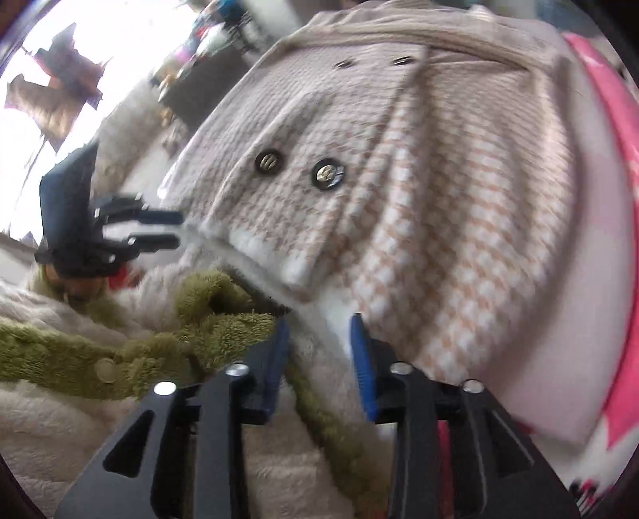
[request] How far is point x=470, y=437 located from point x=523, y=303? In meters, please.
[reply] around 0.10 m
[request] which of point x=241, y=418 and point x=395, y=359 does the camera see from farther away
[reply] point x=395, y=359
[request] Quick check: how far is point x=241, y=418 from point x=350, y=208? In meters, please.
[reply] around 0.14 m
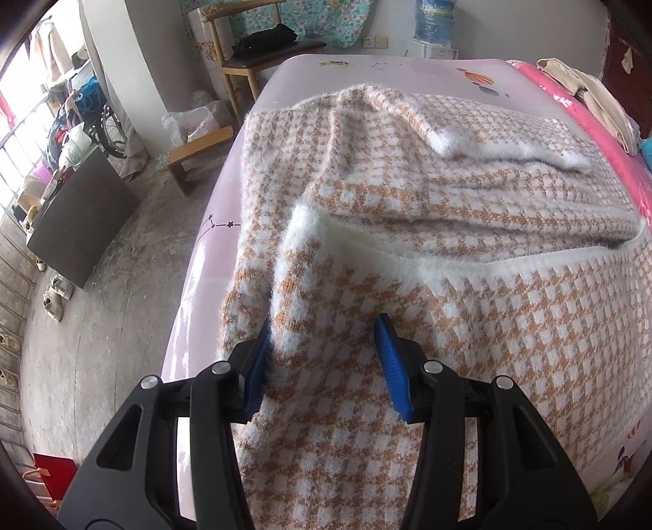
[request] How far is point x=353, y=173 located from point x=306, y=135? In meters, please.
[reply] around 0.06 m
[request] which of point x=353, y=173 and point x=306, y=135 does the camera see from farther away
[reply] point x=306, y=135
[request] Quick check: how far is point x=421, y=112 from point x=512, y=166? In meters, please.
[reply] around 0.08 m
